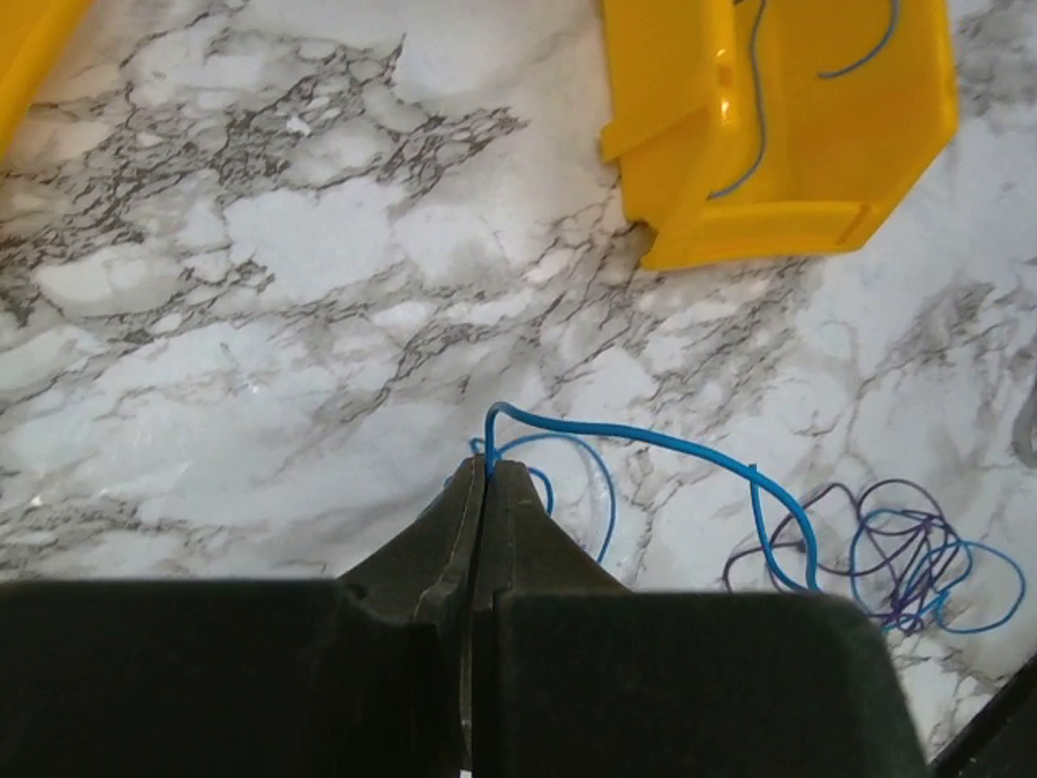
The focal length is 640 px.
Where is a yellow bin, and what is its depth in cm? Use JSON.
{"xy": [775, 125], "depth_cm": 30.6}
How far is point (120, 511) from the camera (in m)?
0.201
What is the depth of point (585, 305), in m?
0.271
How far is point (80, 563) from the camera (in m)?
0.196
